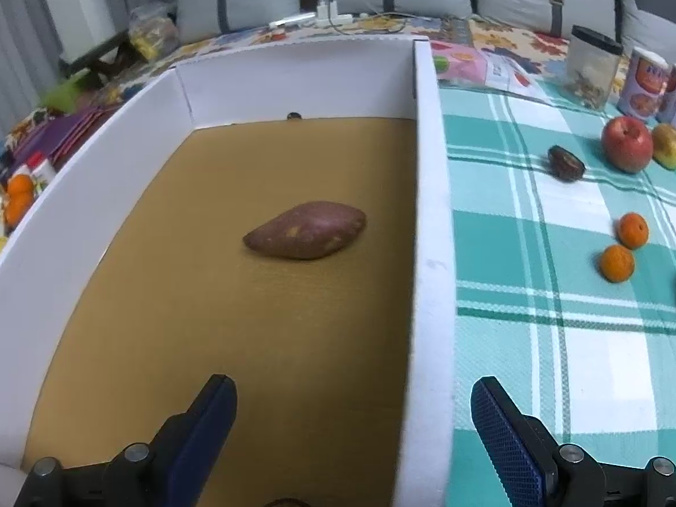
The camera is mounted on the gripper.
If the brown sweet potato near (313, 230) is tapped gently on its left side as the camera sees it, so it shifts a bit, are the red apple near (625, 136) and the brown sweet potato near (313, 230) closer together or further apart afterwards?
closer together

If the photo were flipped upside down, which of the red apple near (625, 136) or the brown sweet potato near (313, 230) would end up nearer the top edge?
the brown sweet potato

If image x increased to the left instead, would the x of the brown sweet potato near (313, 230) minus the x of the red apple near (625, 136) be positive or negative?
positive

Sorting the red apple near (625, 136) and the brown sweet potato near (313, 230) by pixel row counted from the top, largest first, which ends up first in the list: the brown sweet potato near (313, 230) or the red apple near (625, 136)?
the brown sweet potato

